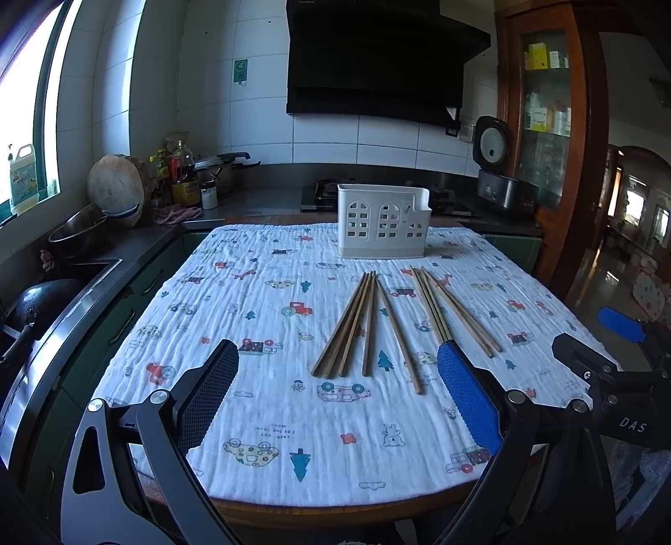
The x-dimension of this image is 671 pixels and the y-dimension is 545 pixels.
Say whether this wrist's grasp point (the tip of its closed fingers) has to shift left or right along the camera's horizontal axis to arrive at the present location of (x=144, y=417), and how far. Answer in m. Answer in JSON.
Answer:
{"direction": "left", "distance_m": 0.059}

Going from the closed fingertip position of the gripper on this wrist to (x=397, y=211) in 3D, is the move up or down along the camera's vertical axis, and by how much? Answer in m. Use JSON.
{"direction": "up", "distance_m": 0.153}

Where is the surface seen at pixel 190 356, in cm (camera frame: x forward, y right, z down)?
(27.6, -18.8, 10.9)

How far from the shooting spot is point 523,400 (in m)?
0.060

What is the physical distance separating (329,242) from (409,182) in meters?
0.783

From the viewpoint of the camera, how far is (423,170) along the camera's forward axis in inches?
51.07

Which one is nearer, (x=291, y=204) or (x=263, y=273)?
(x=263, y=273)

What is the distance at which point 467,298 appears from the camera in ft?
1.355

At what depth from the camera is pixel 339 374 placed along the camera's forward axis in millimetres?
275

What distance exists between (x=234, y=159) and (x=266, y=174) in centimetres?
21.1

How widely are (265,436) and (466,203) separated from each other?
4.280 ft

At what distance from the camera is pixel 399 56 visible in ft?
2.995

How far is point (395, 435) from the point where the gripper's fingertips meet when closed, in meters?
0.156

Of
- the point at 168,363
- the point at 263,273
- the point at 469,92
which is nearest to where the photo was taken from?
the point at 168,363

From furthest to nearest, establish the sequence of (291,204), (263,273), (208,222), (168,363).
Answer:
1. (291,204)
2. (208,222)
3. (263,273)
4. (168,363)

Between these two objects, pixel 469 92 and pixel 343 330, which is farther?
pixel 469 92

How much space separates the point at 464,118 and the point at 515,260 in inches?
33.68

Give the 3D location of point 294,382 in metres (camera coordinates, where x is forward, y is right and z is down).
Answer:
(0.264, -0.049, 0.123)

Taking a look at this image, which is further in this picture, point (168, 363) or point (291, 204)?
point (291, 204)

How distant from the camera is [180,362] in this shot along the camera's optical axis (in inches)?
10.47

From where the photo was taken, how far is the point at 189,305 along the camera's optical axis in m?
0.367

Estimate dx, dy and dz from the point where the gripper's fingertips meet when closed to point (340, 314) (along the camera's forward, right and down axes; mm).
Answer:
(245, 4, 29)

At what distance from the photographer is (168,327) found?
1.030 ft

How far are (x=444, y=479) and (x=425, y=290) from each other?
0.308 m

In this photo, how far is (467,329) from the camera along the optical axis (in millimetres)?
342

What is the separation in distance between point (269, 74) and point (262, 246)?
102.8 cm

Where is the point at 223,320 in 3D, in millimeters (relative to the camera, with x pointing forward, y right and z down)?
(346, -168, 72)
